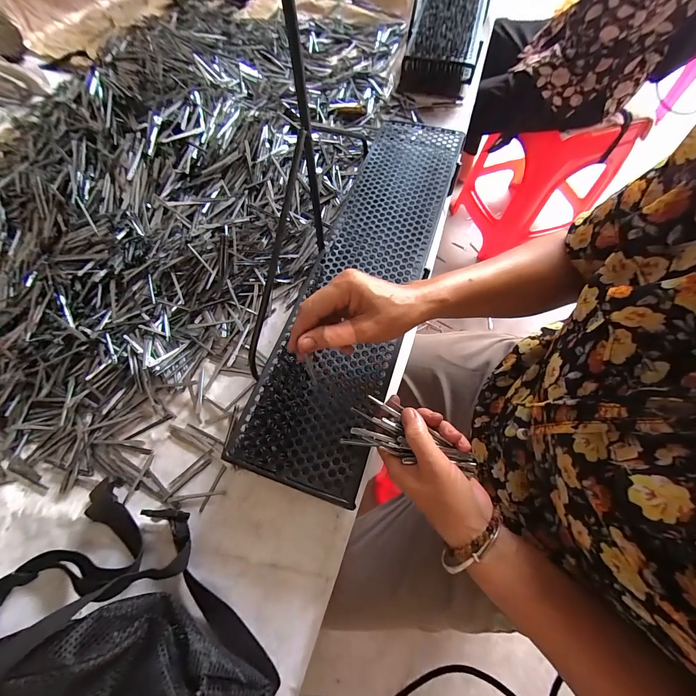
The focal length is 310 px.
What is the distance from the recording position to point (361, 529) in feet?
1.449

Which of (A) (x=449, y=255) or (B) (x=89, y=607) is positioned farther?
(A) (x=449, y=255)

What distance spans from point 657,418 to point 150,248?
584 millimetres

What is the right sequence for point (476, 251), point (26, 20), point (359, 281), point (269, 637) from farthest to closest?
point (476, 251), point (26, 20), point (269, 637), point (359, 281)

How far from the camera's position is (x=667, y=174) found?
0.724 ft

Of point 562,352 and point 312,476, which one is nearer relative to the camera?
point 562,352

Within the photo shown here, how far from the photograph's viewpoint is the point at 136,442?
1.295 ft

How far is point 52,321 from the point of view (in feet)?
1.354

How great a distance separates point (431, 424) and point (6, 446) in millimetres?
527

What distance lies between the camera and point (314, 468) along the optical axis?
1.026ft

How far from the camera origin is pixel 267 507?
14.03 inches

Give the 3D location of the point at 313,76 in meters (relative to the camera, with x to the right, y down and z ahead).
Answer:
(-0.076, -0.606, 0.693)

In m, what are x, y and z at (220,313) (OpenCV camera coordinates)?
(-0.193, -0.052, 0.469)

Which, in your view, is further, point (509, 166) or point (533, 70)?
point (509, 166)

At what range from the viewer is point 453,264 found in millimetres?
1318

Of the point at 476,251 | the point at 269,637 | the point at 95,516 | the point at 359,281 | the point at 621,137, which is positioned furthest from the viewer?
the point at 476,251

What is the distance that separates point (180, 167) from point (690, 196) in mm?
580

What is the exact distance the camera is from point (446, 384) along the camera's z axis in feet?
1.503

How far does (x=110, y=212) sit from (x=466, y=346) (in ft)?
1.850

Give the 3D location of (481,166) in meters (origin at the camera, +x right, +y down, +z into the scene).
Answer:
(0.506, -0.691, 1.183)

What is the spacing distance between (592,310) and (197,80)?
0.669 m

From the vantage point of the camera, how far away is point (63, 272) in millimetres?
422

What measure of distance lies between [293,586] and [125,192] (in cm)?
56.7
